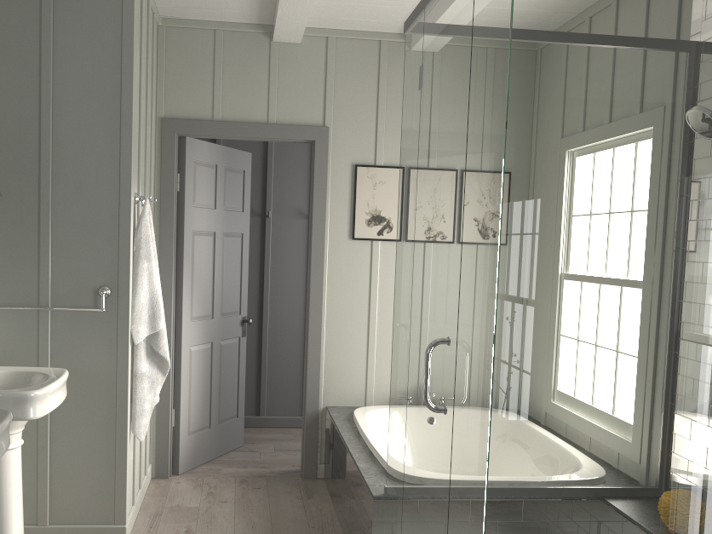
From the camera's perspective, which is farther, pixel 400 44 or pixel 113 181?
pixel 400 44

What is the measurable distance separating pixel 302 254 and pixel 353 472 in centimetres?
267

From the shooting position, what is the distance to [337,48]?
15.2 feet

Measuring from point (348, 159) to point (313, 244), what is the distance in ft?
1.85

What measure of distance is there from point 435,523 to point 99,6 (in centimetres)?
269

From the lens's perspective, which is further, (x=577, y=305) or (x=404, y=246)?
(x=404, y=246)

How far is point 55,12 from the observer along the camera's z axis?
11.2ft

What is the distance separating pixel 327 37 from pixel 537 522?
348 cm

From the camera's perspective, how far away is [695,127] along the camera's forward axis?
6.25 feet

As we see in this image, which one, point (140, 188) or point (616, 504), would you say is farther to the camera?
point (140, 188)

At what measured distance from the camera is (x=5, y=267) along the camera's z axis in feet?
11.2

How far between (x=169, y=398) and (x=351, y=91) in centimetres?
218

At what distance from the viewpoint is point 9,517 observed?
2886 millimetres

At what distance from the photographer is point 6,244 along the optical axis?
11.2 feet

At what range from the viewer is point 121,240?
349cm

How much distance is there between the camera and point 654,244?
74.8 inches

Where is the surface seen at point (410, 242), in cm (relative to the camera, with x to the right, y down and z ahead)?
(20, -9, 279)

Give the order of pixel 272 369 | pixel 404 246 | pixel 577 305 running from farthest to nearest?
1. pixel 272 369
2. pixel 404 246
3. pixel 577 305

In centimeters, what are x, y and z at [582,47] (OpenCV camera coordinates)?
(54, -52, 186)

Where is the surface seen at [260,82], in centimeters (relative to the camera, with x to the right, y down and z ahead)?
(-58, -111, 458)

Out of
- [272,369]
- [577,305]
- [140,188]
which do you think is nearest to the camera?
[577,305]

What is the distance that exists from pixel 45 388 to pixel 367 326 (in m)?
2.31

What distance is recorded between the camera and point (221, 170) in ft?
16.2
